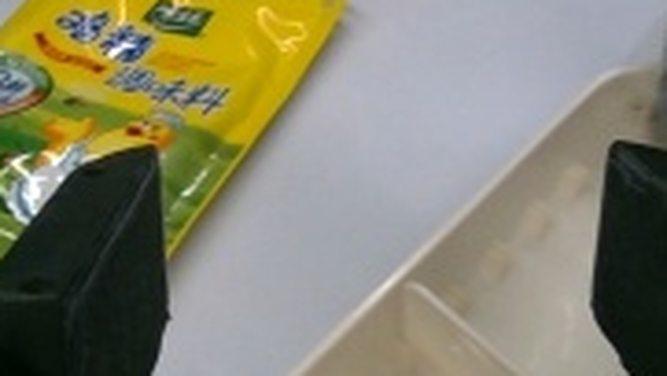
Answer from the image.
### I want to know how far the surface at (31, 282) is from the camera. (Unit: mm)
69 millimeters

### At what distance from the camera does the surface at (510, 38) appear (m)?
0.380 meters

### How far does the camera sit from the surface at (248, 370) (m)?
0.289 meters

